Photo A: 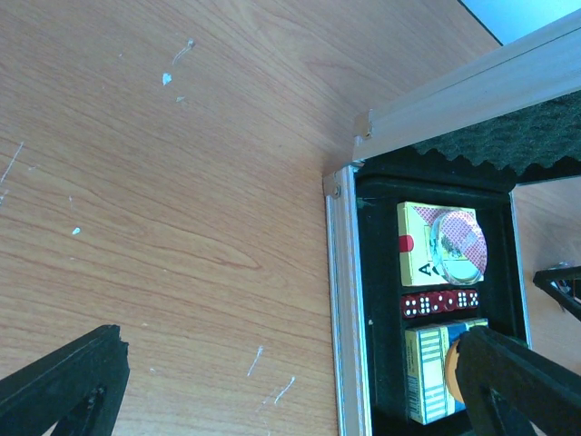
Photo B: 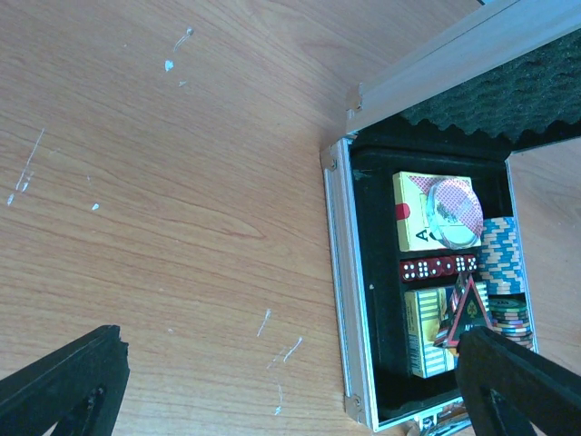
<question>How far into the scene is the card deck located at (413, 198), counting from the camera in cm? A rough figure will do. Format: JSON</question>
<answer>{"estimate_cm": 29}</answer>
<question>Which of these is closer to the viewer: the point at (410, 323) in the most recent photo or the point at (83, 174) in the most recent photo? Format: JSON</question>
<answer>{"estimate": "point at (83, 174) in the most recent photo"}</answer>
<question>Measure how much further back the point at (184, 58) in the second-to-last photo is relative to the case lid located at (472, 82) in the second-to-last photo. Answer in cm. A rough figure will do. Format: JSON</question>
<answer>{"estimate_cm": 6}</answer>
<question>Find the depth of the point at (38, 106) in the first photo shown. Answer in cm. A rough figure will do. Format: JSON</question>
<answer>{"estimate_cm": 19}</answer>
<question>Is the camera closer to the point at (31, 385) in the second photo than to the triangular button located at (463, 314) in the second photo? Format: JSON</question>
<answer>{"estimate": true}</answer>
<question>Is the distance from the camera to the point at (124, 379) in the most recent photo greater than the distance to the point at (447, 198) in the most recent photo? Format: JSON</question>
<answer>{"estimate": false}</answer>
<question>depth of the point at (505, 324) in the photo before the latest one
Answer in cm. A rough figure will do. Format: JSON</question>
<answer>{"estimate_cm": 33}</answer>
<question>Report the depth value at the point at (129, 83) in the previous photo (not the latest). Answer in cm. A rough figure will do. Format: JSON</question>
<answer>{"estimate_cm": 21}</answer>
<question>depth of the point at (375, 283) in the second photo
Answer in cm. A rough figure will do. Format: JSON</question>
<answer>{"estimate_cm": 29}</answer>
